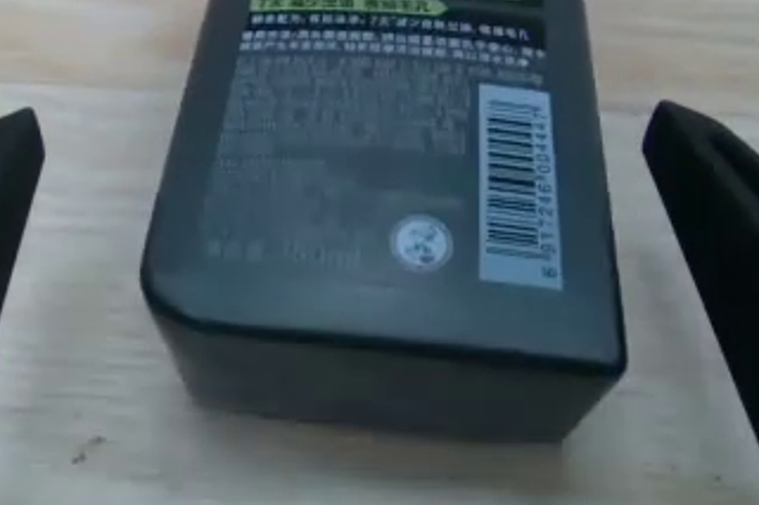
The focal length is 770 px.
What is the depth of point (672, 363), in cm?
13.0
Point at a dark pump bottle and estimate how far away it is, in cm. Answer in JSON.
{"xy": [383, 269], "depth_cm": 9.5}
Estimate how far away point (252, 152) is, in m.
0.11
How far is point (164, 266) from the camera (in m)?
0.10
